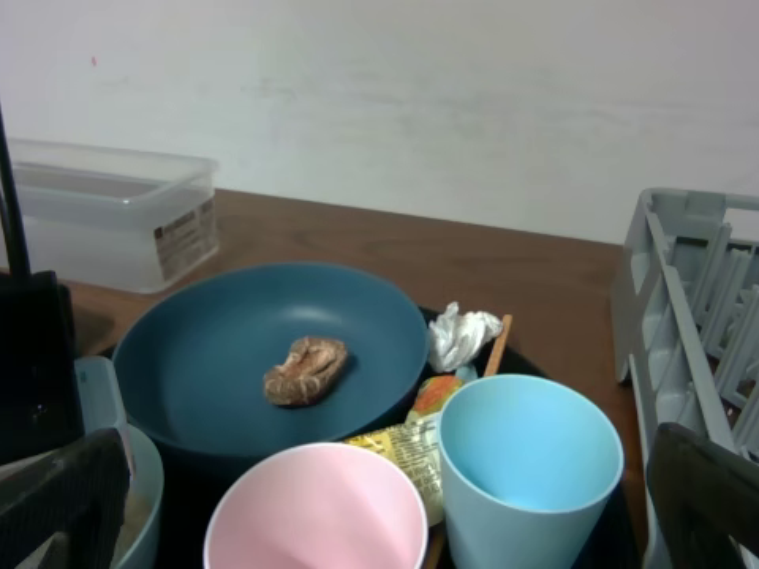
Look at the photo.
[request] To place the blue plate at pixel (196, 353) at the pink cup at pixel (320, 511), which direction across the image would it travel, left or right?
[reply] right
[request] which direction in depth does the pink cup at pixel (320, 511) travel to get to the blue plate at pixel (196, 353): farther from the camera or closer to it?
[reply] farther
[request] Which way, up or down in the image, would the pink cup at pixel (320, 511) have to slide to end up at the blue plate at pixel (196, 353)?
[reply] up
